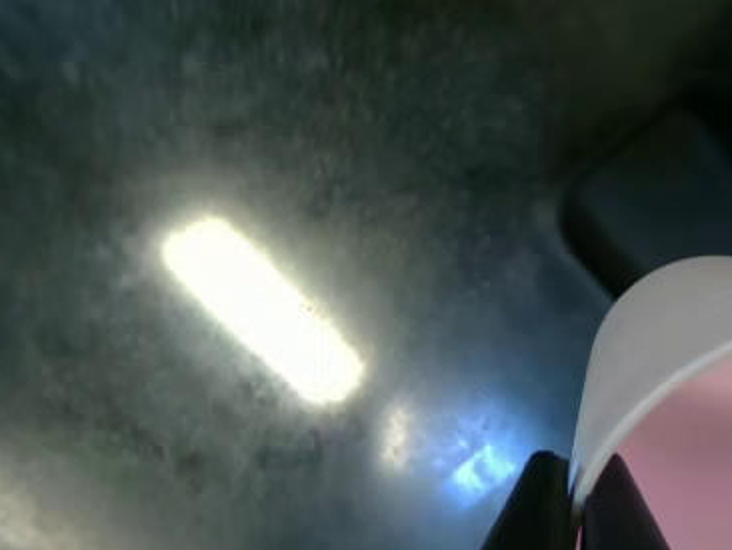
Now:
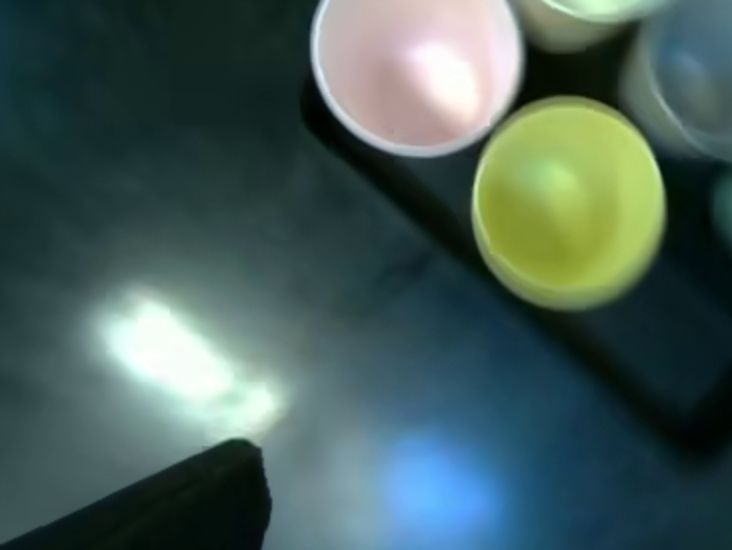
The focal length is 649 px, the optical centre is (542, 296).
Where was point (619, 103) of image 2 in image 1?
out of view
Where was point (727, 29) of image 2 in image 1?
out of view
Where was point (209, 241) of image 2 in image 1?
[411, 333]
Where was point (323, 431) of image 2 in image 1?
hidden
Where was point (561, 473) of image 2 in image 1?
out of view
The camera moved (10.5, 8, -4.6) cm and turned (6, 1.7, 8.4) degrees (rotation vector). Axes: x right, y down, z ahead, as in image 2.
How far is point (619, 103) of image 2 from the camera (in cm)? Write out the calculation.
Same point in image 1: out of view, so can't triangulate
Depth by eye ≈ 32.9 cm
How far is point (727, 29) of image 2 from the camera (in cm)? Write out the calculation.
Same point in image 1: out of view, so can't triangulate
Depth by eye ≈ 29.8 cm
